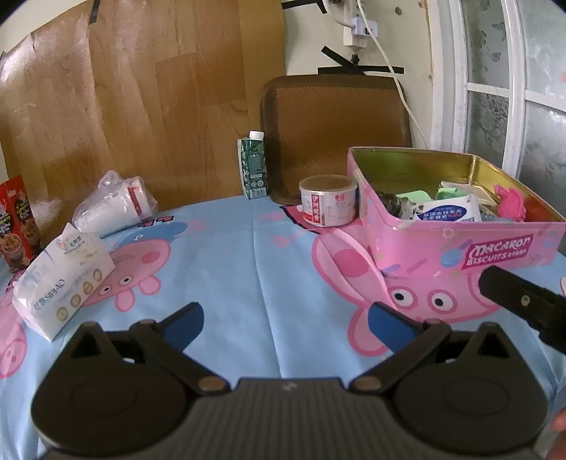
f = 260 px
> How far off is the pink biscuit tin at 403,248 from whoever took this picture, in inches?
I'd say 10 inches.
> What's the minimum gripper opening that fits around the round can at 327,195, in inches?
Maybe 3 inches.
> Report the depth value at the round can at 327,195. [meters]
I'd say 0.34 meters.
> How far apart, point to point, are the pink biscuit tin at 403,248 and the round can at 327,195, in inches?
5 inches or so.
